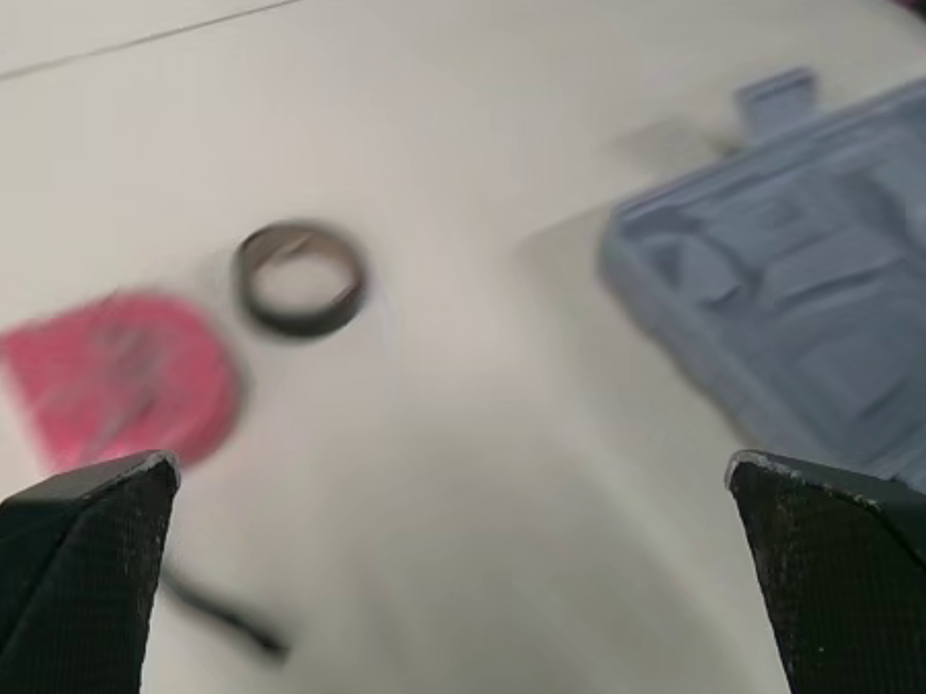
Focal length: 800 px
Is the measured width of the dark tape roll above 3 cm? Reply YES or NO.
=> YES
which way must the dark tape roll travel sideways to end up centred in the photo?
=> Right
